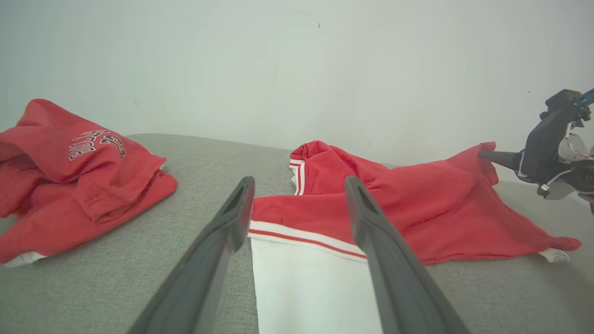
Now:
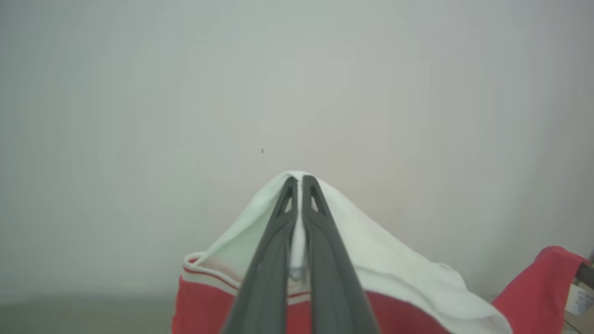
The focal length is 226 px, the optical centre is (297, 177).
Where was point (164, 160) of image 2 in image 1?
[249, 25]
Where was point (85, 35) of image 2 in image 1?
out of view
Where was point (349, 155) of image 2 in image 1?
[396, 18]
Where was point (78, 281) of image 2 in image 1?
[194, 125]
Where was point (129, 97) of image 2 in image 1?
out of view
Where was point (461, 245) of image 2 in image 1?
[511, 125]
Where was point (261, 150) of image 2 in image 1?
[320, 14]
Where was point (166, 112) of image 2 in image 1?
out of view
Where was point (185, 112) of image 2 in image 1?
out of view
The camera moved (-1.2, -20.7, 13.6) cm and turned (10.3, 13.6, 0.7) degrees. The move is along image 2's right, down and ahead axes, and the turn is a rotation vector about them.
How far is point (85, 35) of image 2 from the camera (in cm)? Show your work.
Same point in image 1: out of view, so can't triangulate
Estimated depth ~ 27.6 cm
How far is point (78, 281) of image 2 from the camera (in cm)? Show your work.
Same point in image 1: (194, 125)
Lens distortion: too large to triangulate
Estimated depth ~ 36.2 cm
